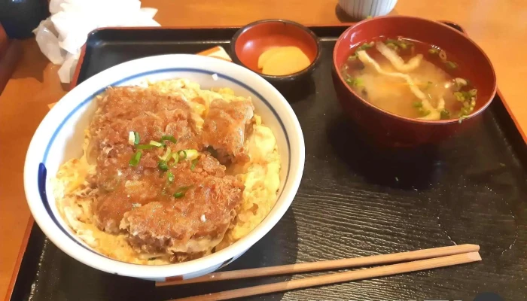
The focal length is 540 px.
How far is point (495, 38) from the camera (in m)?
0.546
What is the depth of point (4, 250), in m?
0.374
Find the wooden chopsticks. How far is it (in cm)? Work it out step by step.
Pixel: (330, 265)
Endpoints: (156, 283), (479, 247)
Size in the image = sqrt((479 - 156)^2 + (283 - 247)^2) = 325 px
Physical size: about 20.6 cm
Depth = focal length * physical size / size in the image = 540 * 20.6 / 325 = 34.2 cm
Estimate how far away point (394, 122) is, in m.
0.364
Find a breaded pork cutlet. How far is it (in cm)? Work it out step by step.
Pixel: (172, 185)
Endpoints: (135, 87), (196, 253)
Size in the image = sqrt((196 - 135)^2 + (253 - 87)^2) = 177 px
Physical size: about 10.6 cm
Depth = focal length * physical size / size in the image = 540 * 10.6 / 177 = 32.3 cm
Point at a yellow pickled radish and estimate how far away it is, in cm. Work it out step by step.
Pixel: (284, 61)
Endpoints: (258, 64), (309, 59)
Size in the image = sqrt((309 - 258)^2 + (64 - 59)^2) = 51 px
Physical size: about 4.3 cm
Depth = focal length * physical size / size in the image = 540 * 4.3 / 51 = 45.5 cm
